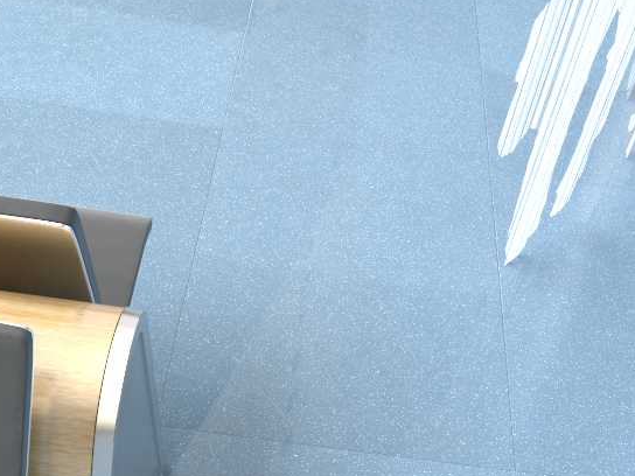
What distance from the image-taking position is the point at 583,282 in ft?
8.37

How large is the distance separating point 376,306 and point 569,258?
21.8 inches

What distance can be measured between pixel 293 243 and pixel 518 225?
0.55m

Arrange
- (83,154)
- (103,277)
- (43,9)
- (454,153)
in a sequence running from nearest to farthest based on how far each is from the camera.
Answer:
(103,277)
(83,154)
(454,153)
(43,9)

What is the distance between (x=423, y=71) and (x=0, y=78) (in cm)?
122

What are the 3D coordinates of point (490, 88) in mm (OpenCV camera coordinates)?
(527, -456, 3124)

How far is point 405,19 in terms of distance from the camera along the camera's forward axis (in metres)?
3.35

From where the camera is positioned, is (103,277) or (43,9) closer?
(103,277)

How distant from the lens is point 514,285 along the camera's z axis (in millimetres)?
2513

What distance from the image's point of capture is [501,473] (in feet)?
6.92

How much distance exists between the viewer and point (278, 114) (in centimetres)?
288

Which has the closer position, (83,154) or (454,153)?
(83,154)

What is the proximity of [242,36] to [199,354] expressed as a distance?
1252 millimetres

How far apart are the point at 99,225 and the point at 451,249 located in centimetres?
100

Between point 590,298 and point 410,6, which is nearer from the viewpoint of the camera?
point 590,298

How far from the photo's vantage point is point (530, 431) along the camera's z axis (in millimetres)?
2195

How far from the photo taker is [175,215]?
2537 millimetres

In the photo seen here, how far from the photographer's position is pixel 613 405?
2.28 m

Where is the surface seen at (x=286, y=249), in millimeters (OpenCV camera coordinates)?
(-74, 27, 2501)

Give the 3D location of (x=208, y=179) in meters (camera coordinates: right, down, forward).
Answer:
(-0.28, -0.15, 2.65)

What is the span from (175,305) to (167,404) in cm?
27

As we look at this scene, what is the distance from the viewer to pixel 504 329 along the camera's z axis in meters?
2.40

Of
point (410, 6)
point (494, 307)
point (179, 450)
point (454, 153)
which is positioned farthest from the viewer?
point (410, 6)
